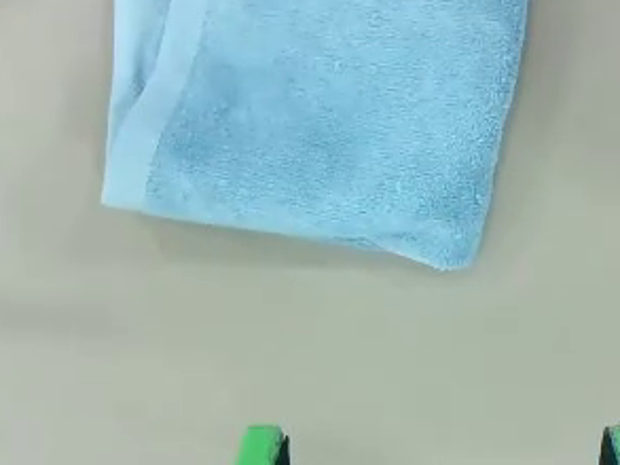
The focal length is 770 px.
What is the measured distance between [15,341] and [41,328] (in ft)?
0.070

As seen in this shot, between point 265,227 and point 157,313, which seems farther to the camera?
point 157,313

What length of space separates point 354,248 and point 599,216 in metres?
0.120

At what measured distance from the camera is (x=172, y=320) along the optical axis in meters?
0.405

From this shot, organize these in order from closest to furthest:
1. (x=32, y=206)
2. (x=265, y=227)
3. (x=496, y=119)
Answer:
(x=496, y=119), (x=265, y=227), (x=32, y=206)

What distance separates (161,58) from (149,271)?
4.40 inches

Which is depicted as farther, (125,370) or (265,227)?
(125,370)

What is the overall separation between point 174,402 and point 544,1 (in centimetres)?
28.6

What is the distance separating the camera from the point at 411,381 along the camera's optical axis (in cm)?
39.0

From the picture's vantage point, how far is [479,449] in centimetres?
39.5

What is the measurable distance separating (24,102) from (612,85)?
296 millimetres

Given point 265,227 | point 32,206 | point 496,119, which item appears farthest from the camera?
point 32,206

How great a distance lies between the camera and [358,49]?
13.60 inches

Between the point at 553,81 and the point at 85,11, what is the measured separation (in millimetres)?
231

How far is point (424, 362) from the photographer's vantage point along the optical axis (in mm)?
386

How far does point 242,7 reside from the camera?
0.345m

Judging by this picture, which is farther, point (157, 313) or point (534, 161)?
point (157, 313)

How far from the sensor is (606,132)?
337 mm

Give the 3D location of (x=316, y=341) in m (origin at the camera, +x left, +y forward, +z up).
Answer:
(-0.003, 0.394, -0.056)

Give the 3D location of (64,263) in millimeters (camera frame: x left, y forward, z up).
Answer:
(135, 408, -16)

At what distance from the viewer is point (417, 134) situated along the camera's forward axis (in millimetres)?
353

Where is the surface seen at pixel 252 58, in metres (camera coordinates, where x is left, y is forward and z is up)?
(0.028, 0.351, 0.081)

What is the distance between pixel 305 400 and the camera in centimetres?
40.5
